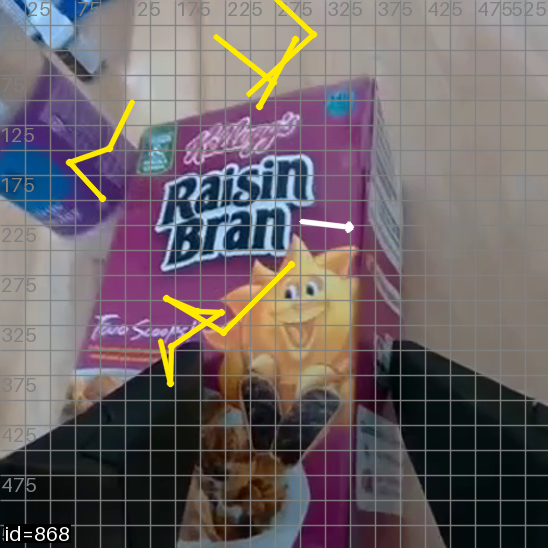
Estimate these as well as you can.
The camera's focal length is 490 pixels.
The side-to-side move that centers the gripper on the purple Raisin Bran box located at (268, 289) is 0.6 centimetres to the left.
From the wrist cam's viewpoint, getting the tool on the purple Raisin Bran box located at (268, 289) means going up.
